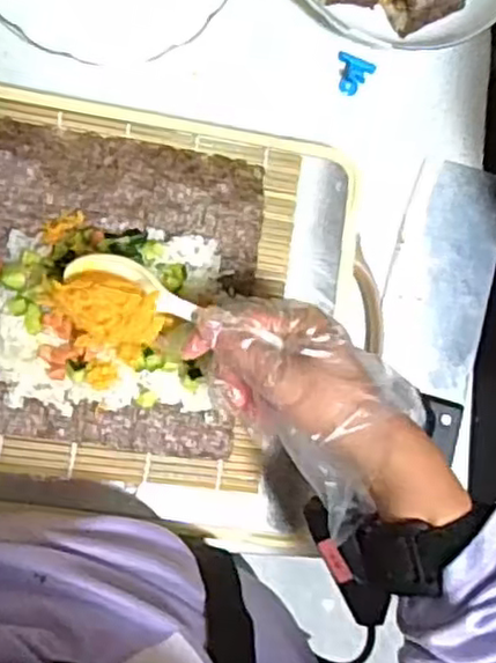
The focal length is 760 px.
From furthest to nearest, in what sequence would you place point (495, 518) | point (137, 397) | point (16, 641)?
point (137, 397) > point (495, 518) > point (16, 641)

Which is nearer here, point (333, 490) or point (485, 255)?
point (333, 490)

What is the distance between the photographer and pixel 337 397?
409mm

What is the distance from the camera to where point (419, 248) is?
22.96 inches

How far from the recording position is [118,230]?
49.8 cm

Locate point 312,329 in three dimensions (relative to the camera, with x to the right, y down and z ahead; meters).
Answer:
(0.035, -0.002, 0.427)

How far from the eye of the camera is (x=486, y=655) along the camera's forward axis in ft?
1.237

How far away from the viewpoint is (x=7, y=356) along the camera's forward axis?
0.470 metres

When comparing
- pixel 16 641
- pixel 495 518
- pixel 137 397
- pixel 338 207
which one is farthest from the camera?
pixel 338 207

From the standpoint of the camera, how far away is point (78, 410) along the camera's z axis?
0.491 m

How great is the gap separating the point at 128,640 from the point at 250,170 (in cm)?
30.5

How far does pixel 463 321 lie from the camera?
58.0 centimetres

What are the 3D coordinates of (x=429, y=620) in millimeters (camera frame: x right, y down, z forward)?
(86, 138, 395)

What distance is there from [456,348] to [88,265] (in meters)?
0.282

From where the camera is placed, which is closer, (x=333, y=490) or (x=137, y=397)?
(x=333, y=490)

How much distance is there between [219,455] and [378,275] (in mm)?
176

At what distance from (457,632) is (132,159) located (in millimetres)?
327

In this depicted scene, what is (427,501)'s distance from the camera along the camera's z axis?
404 mm

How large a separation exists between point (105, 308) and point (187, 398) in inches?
4.10

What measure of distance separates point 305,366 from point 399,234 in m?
0.206

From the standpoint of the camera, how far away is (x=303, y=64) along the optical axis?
22.31 inches

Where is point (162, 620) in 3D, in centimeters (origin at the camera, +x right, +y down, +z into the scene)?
(-4.3, 14.1, 38.5)

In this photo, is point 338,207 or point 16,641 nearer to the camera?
point 16,641
